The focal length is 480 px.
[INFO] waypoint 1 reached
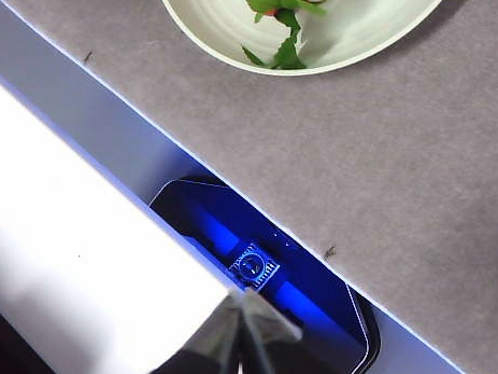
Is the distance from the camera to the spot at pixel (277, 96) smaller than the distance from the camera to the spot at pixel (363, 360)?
yes
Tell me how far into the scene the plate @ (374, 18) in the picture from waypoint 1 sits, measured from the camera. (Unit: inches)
roughly 11.8 inches
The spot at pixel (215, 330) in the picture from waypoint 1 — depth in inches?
roughly 4.1 inches
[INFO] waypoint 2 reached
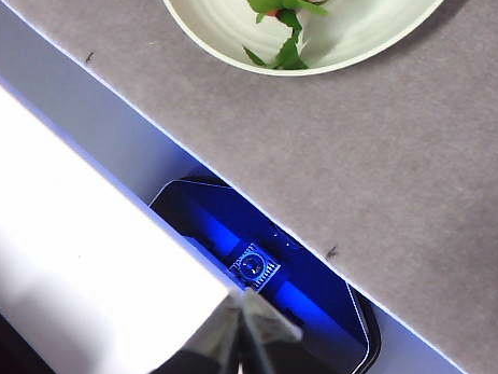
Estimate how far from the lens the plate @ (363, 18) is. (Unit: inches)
roughly 11.9 inches
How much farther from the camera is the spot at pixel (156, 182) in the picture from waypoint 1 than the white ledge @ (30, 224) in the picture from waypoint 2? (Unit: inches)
32.1 inches
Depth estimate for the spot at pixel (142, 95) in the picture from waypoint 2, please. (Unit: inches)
roughly 13.3 inches
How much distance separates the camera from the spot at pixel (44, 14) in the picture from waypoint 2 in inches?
roughly 14.3 inches
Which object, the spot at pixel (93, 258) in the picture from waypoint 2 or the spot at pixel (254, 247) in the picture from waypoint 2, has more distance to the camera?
the spot at pixel (254, 247) in the picture from waypoint 2
